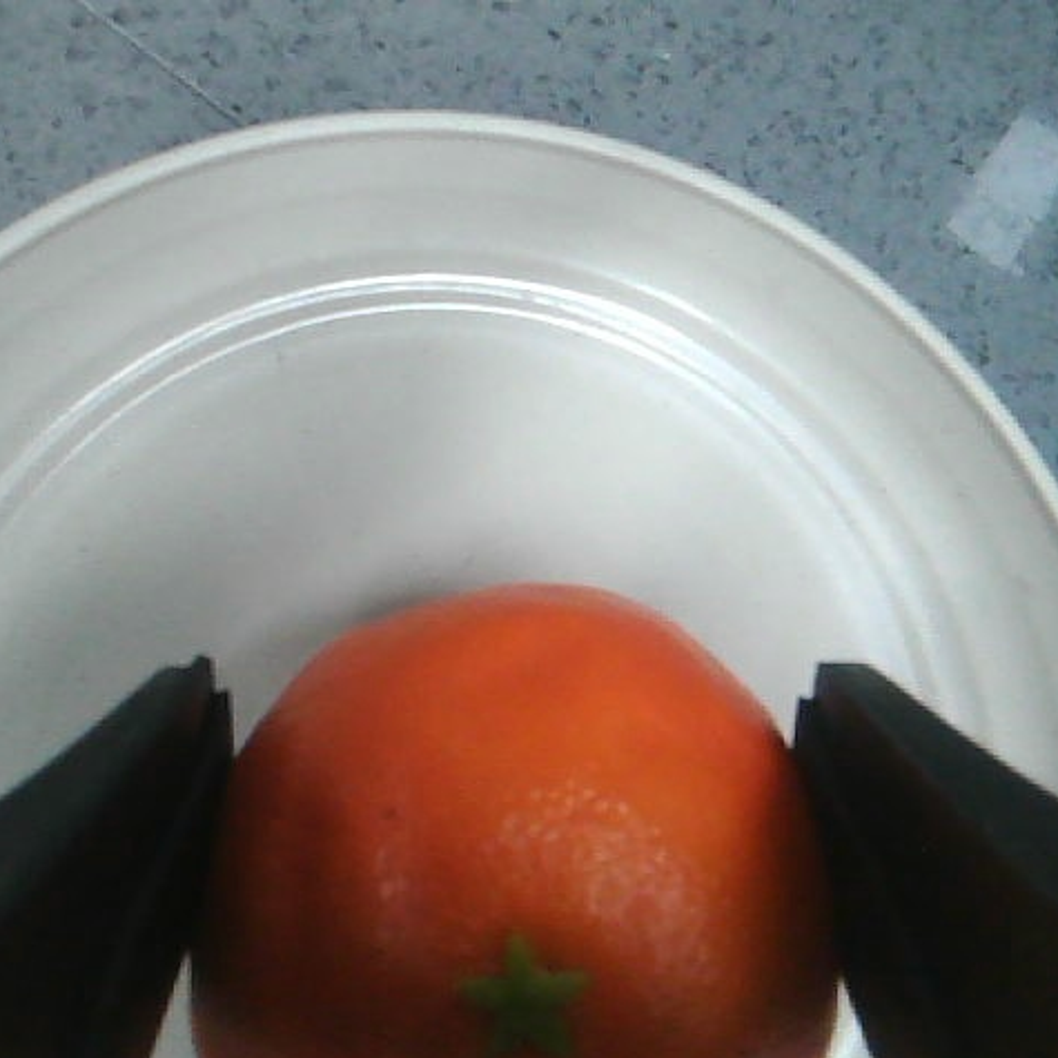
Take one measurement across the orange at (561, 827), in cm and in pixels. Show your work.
Physical size: about 5.6 cm
Edge pixels: (223, 827), (809, 827)
Size in the image = 809 - 223 = 586 px
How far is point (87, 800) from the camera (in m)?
0.08
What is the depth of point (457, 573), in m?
0.18
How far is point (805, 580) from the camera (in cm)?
18.8
